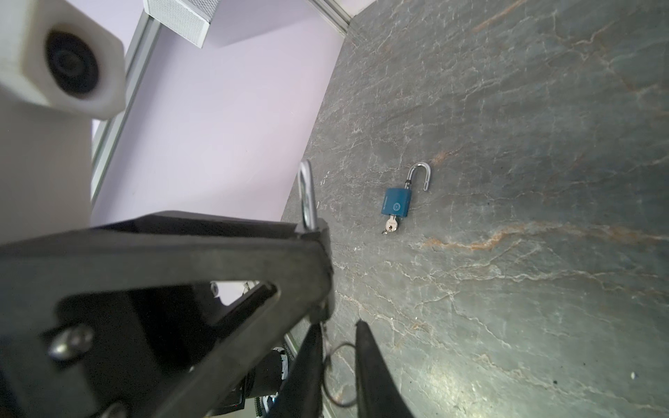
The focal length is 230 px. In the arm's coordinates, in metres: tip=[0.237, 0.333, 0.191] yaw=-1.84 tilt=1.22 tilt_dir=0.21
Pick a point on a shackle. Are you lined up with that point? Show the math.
Shackle: at (306, 195)
Going straight down, the gripper lands at: (335, 335)
Offset right in the picture ≈ 0.026 m (measured parallel to the ground, though from here the point appears left of the landing spot)
Offset up in the picture ≈ 0.037 m
Picture right, in the arm's axes = (cos(yaw), sin(yaw)) = (cos(-1.84), sin(-1.84)) = (-0.266, -0.964)
Picture up, in the arm's axes = (-sin(yaw), cos(yaw)) = (0.964, -0.266)
Move = offset right × picture right + offset up × picture up = 0.026 × (-0.266, -0.964) + 0.037 × (0.964, -0.266) = (0.029, -0.035) m
New position = tip + move = (0.237, 0.333) + (0.029, -0.035) = (0.266, 0.298) m
Length of the move = √(0.029² + (-0.035)²) = 0.045 m
Lined up (within 0.02 m)? 0.045 ≥ 0.02, so no
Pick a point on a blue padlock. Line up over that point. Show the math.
Blue padlock: at (396, 206)
Going straight down, the gripper lands at: (335, 335)
Offset right in the picture ≈ -0.079 m (measured parallel to the ground, though from here the point appears right of the landing spot)
Offset up in the picture ≈ 0.145 m
Picture right, in the arm's axes = (cos(yaw), sin(yaw)) = (cos(-1.84), sin(-1.84)) = (-0.266, -0.964)
Picture up, in the arm's axes = (-sin(yaw), cos(yaw)) = (0.964, -0.266)
Move = offset right × picture right + offset up × picture up = -0.079 × (-0.266, -0.964) + 0.145 × (0.964, -0.266) = (0.161, 0.038) m
New position = tip + move = (0.237, 0.333) + (0.161, 0.038) = (0.398, 0.371) m
Length of the move = √(0.161² + 0.038²) = 0.165 m
Lined up already (within 0.02 m)? 0.165 ≥ 0.02, so no
